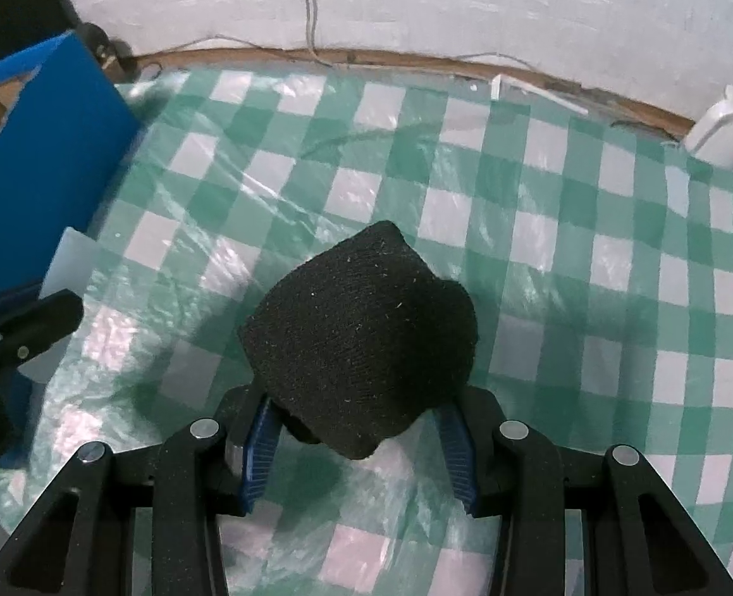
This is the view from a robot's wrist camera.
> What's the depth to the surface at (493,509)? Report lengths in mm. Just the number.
68
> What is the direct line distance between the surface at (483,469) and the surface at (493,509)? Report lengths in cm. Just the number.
0.9
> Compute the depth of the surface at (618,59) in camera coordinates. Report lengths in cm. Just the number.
57.4
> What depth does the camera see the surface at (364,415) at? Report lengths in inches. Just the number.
3.3
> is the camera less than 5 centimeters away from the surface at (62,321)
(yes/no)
no
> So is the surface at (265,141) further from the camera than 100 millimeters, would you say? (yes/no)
yes
